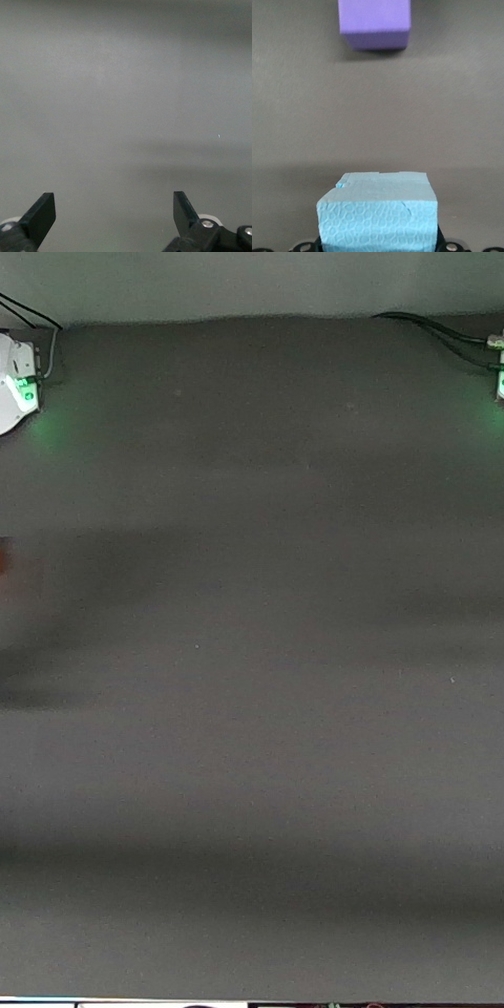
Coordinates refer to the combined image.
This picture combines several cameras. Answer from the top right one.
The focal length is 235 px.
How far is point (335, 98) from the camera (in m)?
0.269
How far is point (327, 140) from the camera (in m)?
0.276
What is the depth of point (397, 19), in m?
0.199
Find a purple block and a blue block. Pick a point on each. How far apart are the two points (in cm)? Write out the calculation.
Purple block: at (374, 22), depth ≈ 19.9 cm
Blue block: at (376, 227), depth ≈ 11.0 cm
Offset in the image plane ≈ 14.4 cm
Depth offset = 19.9 − 11.0 = 8.9 cm
Distance = √(offset in the image plane² + depth offset²) = √(14.4² + 8.9²) = 16.9 cm
